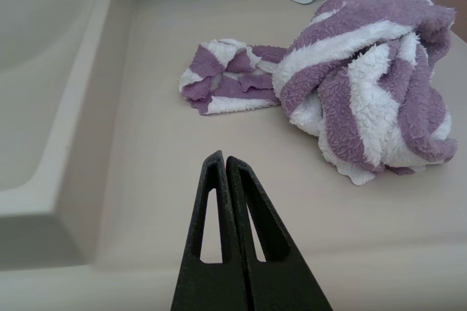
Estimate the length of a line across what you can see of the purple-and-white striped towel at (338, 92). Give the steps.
Actual span ≈ 19.0 cm
Edges: (182, 95), (436, 91)
Apparent span = √((436 - 182)² + (95 - 91)²) = 254 px
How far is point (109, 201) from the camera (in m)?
0.229
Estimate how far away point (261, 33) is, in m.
0.362
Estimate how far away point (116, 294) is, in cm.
18.0
